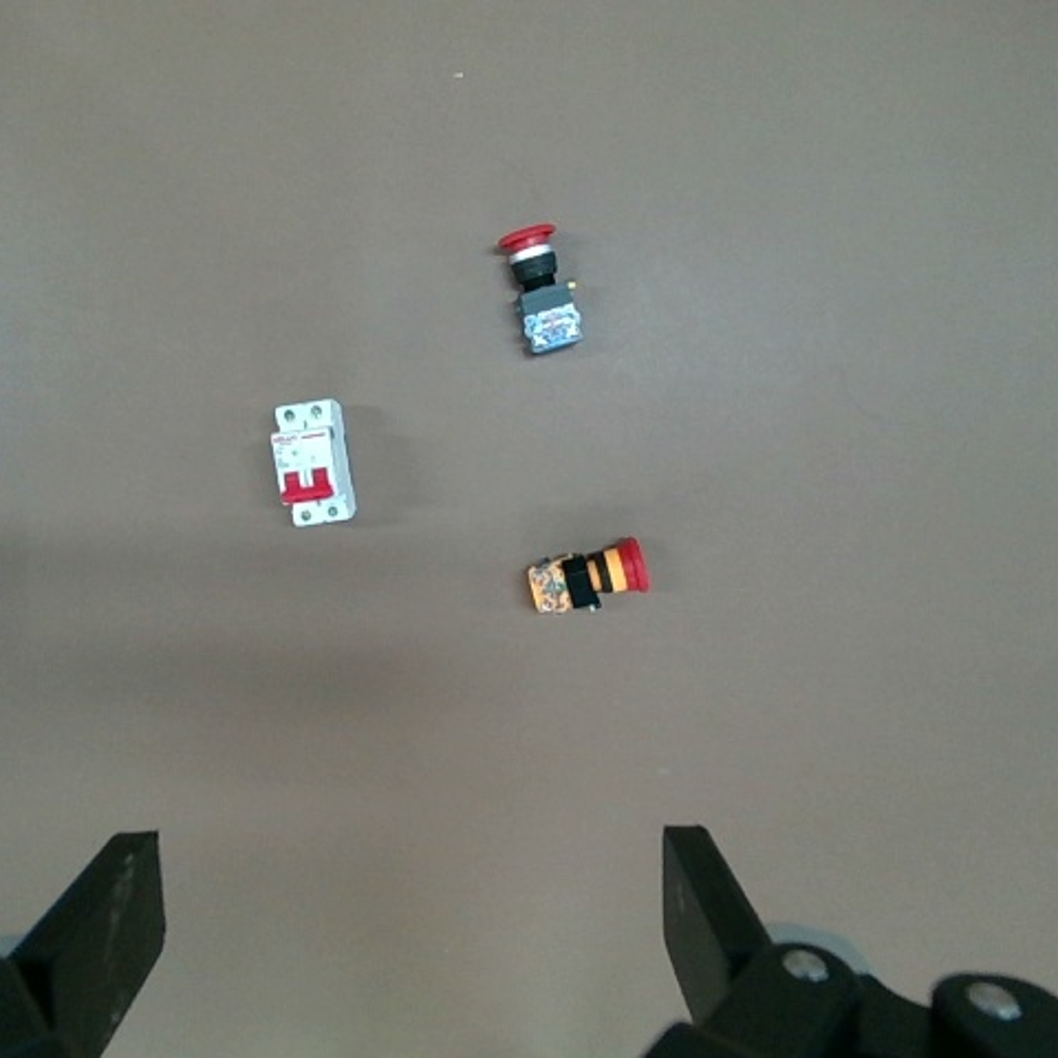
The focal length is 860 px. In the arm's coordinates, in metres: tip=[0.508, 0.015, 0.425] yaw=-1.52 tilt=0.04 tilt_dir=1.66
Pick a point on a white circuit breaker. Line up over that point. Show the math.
White circuit breaker: at (314, 483)
Spot straight below the gripper: (469, 545)
Offset right in the image ≈ -0.092 m
Offset up in the image ≈ 0.048 m
Image right, in the arm's axes = (cos(yaw), sin(yaw)) = (cos(-1.52), sin(-1.52)) = (0.051, -0.999)
Image up, in the arm's axes = (-sin(yaw), cos(yaw)) = (0.999, 0.051)
Move = offset right · image right + offset up · image up = -0.092 · (0.051, -0.999) + 0.048 · (0.999, 0.051) = (0.043, 0.094) m
New position = tip + move = (0.508, 0.015) + (0.043, 0.094) = (0.551, 0.109) m
Length of the move = √(0.043² + 0.094²) = 0.103 m
Lined up before moving (within 0.02 m)? 0.103 ≥ 0.02, so no
